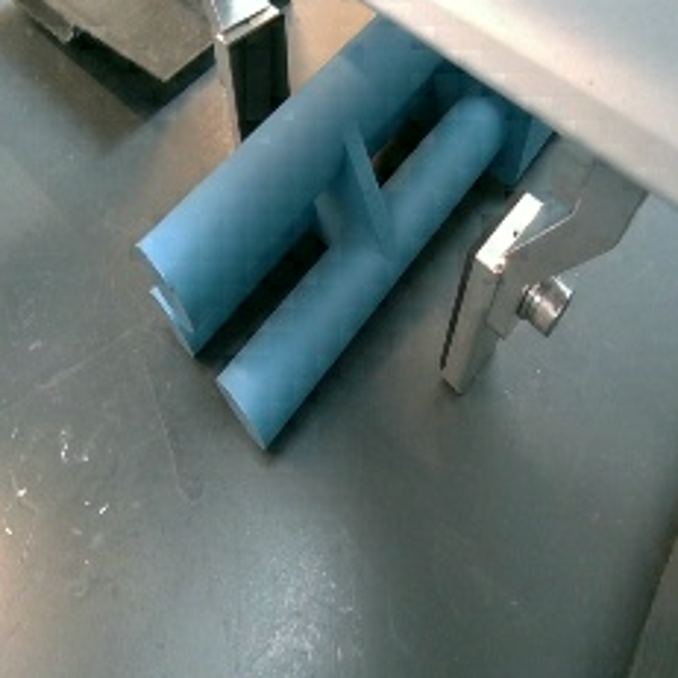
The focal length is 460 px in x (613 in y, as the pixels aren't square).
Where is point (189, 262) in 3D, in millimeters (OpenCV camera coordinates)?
(-32, -12, 96)

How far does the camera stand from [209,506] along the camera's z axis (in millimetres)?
119

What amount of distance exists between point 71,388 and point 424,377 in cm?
10.5

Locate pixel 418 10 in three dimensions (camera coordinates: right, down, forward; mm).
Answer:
(14, -43, 79)

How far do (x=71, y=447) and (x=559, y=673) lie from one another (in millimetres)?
130

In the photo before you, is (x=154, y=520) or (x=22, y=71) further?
(x=22, y=71)

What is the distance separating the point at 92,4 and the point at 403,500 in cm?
22.5

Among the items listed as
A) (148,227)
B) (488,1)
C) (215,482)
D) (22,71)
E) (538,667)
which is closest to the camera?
(488,1)

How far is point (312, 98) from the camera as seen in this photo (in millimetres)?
109

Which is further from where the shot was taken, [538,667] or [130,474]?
[130,474]

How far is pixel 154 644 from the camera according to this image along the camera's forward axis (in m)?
0.106

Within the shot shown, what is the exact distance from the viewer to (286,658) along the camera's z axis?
0.340 feet

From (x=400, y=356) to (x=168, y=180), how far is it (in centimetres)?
10.3

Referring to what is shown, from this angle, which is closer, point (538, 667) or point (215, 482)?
point (538, 667)

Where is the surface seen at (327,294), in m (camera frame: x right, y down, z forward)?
(-0.003, -0.009, 0.123)

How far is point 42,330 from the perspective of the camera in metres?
0.145

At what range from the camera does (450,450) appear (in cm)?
12.3

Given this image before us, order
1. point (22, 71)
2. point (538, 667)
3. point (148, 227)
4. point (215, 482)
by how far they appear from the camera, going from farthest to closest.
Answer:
point (22, 71) > point (148, 227) > point (215, 482) > point (538, 667)

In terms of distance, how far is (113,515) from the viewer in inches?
4.68

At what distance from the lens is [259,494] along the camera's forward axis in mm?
120

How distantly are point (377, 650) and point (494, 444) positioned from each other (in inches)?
1.95

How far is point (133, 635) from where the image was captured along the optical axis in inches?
4.21

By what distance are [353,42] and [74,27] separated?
0.102 meters
